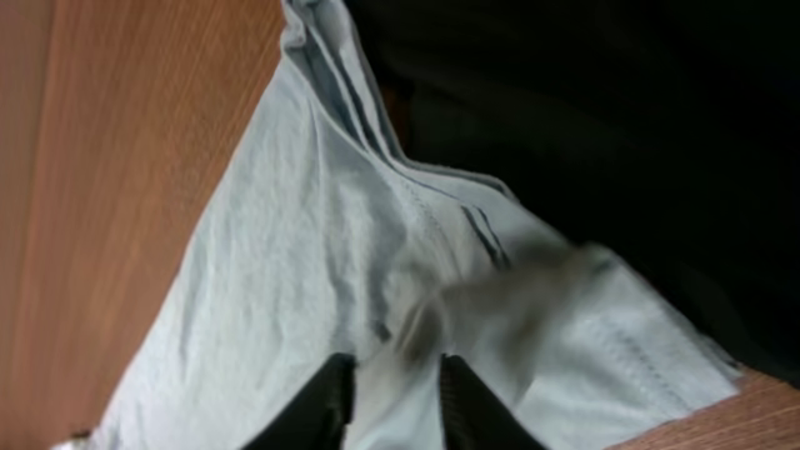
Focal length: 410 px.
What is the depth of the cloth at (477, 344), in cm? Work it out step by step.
True size ≈ 25.2 cm
Edge pixels: (201, 218), (654, 425)
Size in the image = √((654 - 201)² + (425 - 218)²) = 498 px
Distance from the camera = focal length · true size / size in the image = 410 · 25.2 / 498 = 20.7 cm
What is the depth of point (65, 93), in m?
0.33
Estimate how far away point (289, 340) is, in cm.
23.1
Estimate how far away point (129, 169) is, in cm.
29.4
